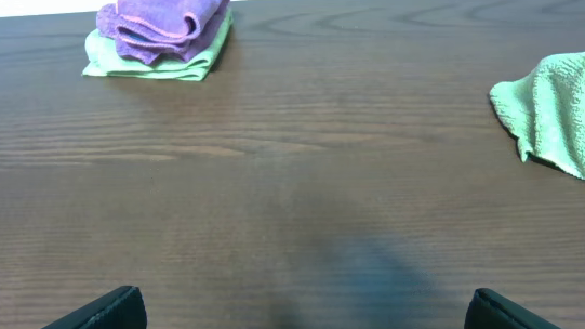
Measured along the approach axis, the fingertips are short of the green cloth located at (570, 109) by 8 in.
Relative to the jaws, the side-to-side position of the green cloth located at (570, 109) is 8 in to the right.
